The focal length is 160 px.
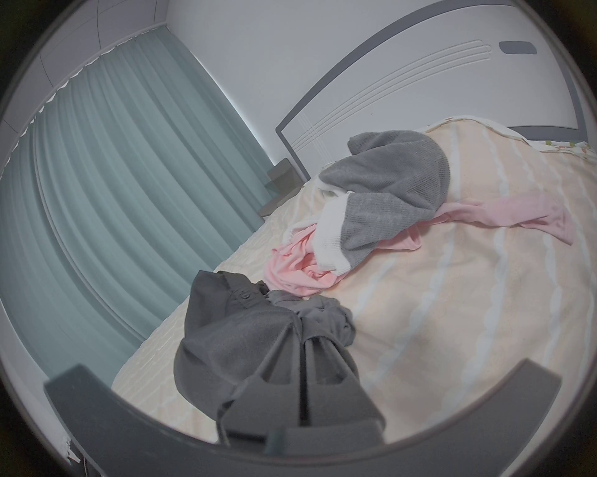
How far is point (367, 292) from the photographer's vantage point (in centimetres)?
21.4

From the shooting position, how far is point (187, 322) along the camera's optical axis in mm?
217

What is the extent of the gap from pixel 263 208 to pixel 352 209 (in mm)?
1160

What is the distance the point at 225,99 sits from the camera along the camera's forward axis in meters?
1.01

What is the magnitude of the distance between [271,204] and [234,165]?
436 millimetres

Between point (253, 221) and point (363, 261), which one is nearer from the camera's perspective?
point (363, 261)

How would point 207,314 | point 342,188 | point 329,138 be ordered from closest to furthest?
point 207,314 < point 342,188 < point 329,138

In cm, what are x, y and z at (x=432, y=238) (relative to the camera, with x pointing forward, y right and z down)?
(20.1, 20.4, 0.1)

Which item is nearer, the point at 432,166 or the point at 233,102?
the point at 432,166

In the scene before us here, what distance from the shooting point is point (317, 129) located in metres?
0.75

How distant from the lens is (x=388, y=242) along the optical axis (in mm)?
232

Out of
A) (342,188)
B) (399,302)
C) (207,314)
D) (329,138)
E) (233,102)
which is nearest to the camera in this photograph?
(399,302)

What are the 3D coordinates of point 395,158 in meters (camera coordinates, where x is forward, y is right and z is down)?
(0.236, 0.167, -0.138)

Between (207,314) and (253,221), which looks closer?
(207,314)

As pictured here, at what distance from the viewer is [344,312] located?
0.20m

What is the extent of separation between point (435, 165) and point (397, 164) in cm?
6.5

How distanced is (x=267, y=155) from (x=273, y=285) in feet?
4.25

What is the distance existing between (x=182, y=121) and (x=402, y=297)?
154.8cm

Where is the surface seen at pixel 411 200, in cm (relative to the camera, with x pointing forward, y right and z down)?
(20.4, 16.7, -5.7)

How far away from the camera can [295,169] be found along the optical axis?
114.7 cm

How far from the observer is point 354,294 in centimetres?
22.6

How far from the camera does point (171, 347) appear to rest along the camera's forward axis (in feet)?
1.32

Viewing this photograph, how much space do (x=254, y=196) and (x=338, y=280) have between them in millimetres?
1210
